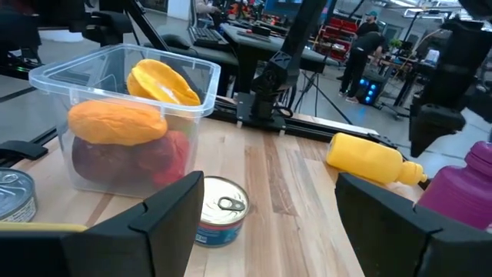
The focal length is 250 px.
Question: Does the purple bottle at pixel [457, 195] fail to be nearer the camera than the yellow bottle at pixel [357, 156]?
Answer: No.

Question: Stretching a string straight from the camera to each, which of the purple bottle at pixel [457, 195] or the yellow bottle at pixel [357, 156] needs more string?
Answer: The yellow bottle.

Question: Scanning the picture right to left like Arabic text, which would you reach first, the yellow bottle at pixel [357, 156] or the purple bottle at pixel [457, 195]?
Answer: The purple bottle.

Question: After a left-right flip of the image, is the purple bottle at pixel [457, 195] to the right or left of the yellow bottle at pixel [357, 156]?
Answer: Left.

